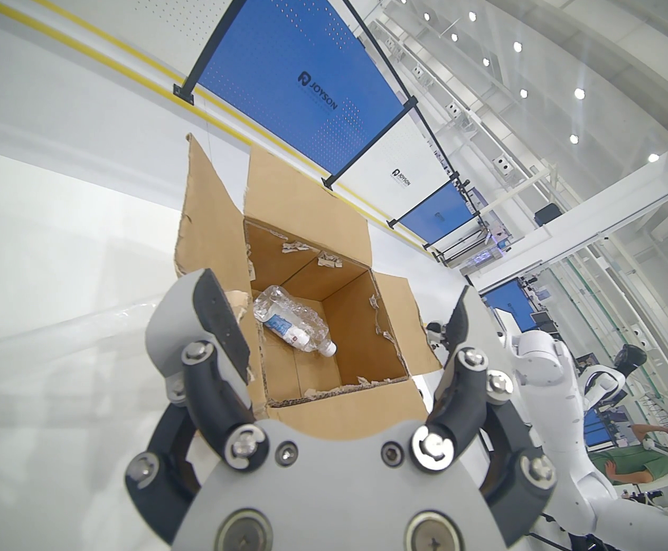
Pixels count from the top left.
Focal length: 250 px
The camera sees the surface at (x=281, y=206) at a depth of 0.4 m.
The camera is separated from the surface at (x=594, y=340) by 5.2 m.
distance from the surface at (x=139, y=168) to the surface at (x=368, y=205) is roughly 2.7 m
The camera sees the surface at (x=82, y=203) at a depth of 0.3 m.
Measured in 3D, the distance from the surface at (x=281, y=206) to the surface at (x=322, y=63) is 2.0 m.
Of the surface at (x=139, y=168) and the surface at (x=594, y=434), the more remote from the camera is the surface at (x=594, y=434).
